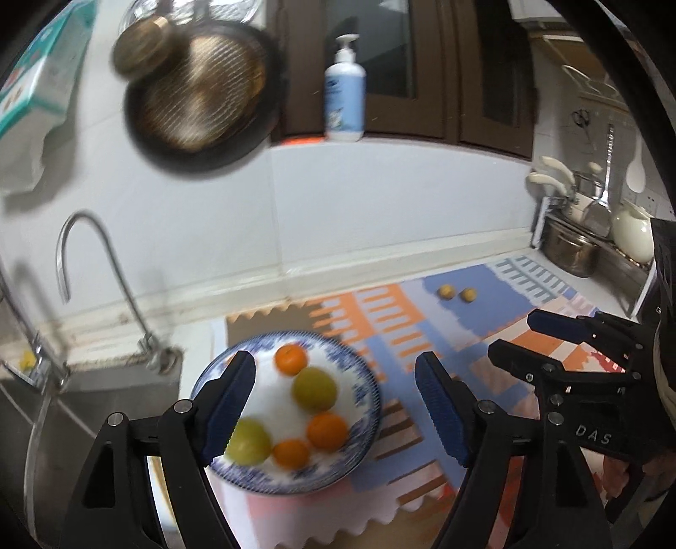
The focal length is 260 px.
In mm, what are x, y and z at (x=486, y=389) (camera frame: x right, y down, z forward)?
(186, 126, 261)

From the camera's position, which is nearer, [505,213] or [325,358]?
[325,358]

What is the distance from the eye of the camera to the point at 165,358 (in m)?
0.317

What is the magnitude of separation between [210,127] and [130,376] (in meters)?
0.375

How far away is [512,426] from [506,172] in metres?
0.617

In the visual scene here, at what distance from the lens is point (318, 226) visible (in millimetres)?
399

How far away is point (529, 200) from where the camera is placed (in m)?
0.539

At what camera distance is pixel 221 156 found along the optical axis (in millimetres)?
277

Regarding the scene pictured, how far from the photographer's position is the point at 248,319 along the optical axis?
0.381m

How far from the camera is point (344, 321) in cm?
38.2

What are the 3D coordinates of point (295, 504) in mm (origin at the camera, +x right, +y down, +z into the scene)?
(-35, 193, 168)

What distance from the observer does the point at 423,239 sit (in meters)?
0.483

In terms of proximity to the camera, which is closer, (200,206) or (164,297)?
(200,206)

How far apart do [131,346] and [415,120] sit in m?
0.659

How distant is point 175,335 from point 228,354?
0.419 feet

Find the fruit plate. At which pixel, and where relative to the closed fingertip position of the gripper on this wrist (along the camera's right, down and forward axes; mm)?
[367, 397], offset (36, 83, 128)

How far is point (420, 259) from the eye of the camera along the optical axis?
48.6 cm

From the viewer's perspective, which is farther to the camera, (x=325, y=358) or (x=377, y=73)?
(x=377, y=73)
